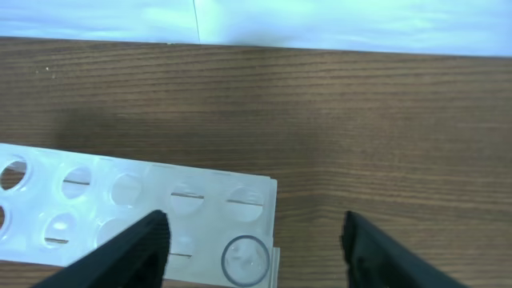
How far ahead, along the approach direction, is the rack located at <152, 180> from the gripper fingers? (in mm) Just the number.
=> 35
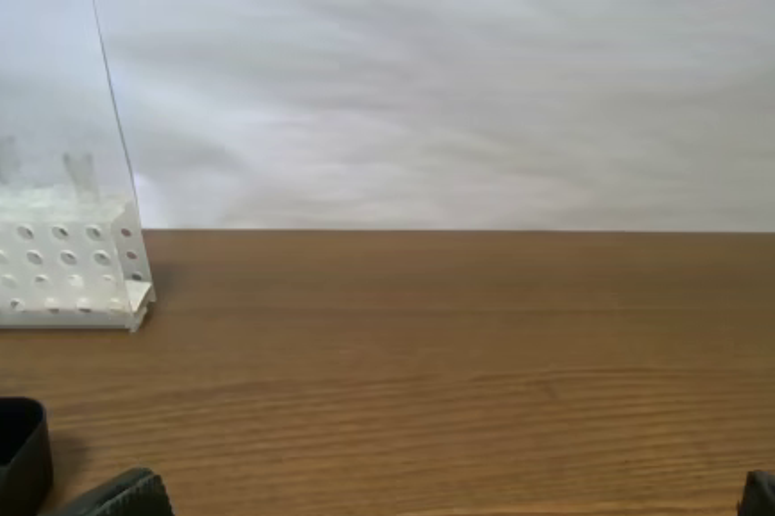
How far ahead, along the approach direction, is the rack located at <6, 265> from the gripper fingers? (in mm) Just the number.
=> 269
